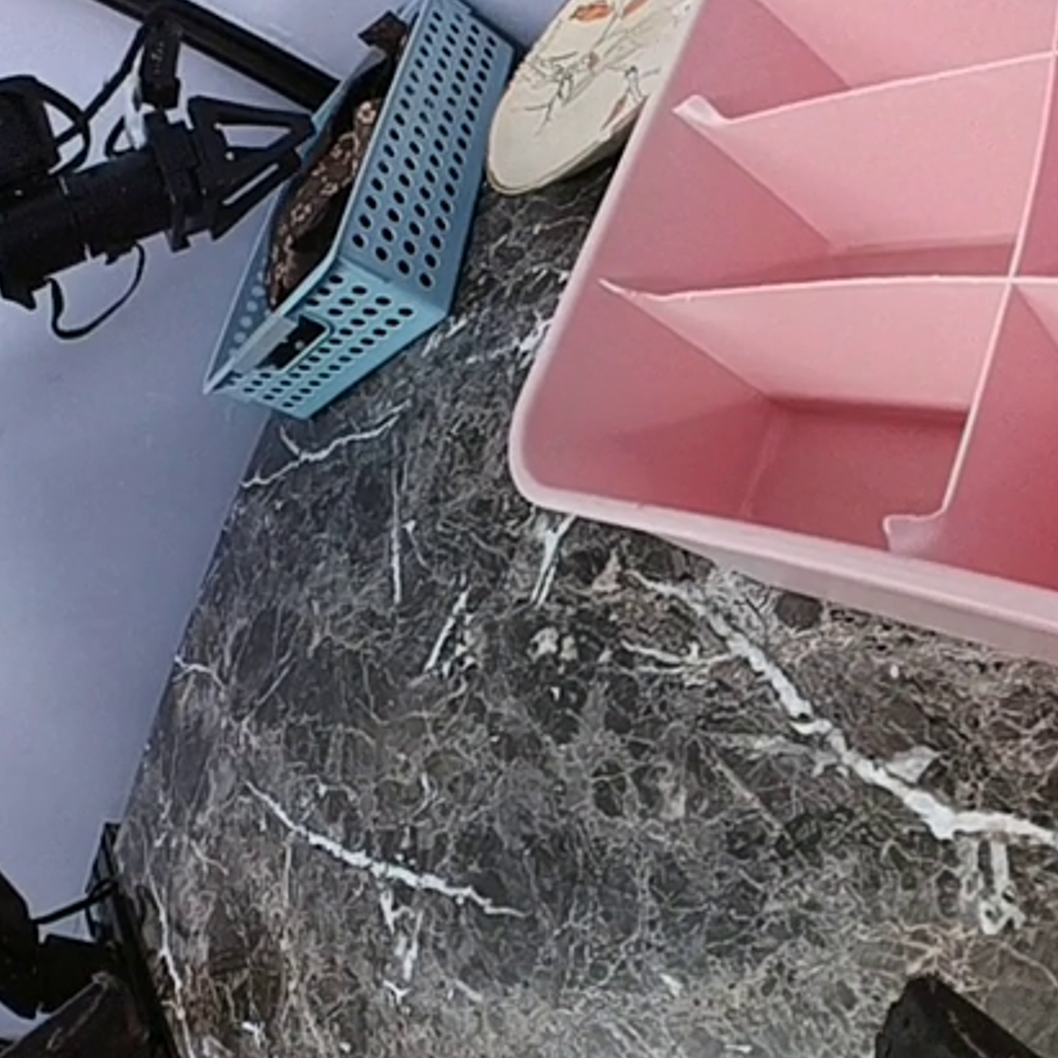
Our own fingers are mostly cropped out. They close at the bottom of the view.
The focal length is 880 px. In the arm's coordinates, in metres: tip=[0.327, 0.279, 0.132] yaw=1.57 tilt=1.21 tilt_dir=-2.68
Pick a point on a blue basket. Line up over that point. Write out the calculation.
Blue basket: pixel (384, 287)
Where the gripper would land: (947, 1022)
Gap right in the image ~ -0.200 m
Gap up in the image ~ 0.385 m
Image right, in the arm's axes = (cos(yaw), sin(yaw)) = (cos(1.57), sin(1.57)) = (0.001, 1.000)
Image up, in the arm's axes = (-sin(yaw), cos(yaw)) = (-1.000, 0.001)
Move = gap right * image right + gap up * image up = -0.200 * (0.001, 1.000) + 0.385 * (-1.000, 0.001) = (-0.385, -0.200) m
Target = tip + move = (0.327, 0.279) + (-0.385, -0.200) = (-0.058, 0.079) m
Distance to move = sqrt((-0.385)**2 + (-0.200)**2) = 0.434 m
Lined up already (within 0.02 m)? 0.434 >= 0.02, so no
